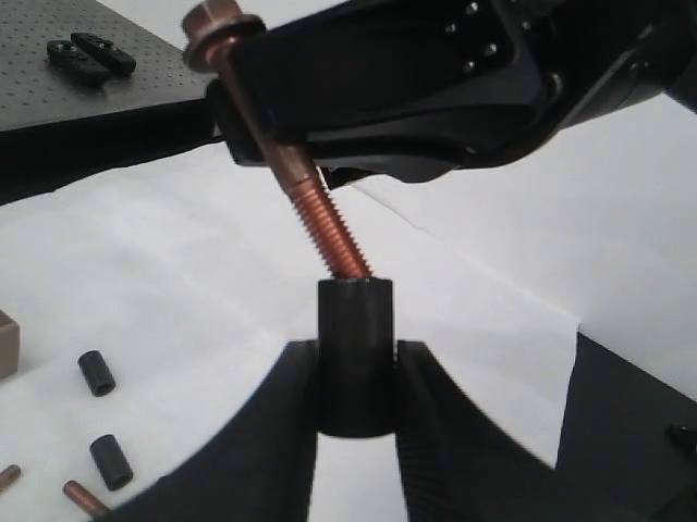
Q: distance between the upright black sleeve at (356, 371) and the surface at (153, 161)?
(A) 67.6 cm (B) 137.1 cm
-> A
Of the two, the upright black sleeve at (356, 371) and the surface at (540, 161), which is closest to the camera?
(A) the surface at (540, 161) (B) the upright black sleeve at (356, 371)
-> B
Depth estimate for the surface at (475, 245), please.
(A) 80.3 cm (B) 23.6 cm (C) 43.5 cm (D) 12.8 cm
-> A
For this photo, is the surface at (469, 388) or the surface at (133, 376) closer to the camera?
(A) the surface at (469, 388) (B) the surface at (133, 376)
-> B
what is distance of the surface at (153, 161) to the camera
(A) 350.7 cm (B) 122.2 cm (C) 207.0 cm (D) 72.1 cm
-> D
What is the distance between the camera and the surface at (54, 137)?
(A) 136.6 cm (B) 62.3 cm
-> B
Would you say the surface at (14, 133) lies more than 100 cm from where the camera is?
(A) Yes (B) No
-> B
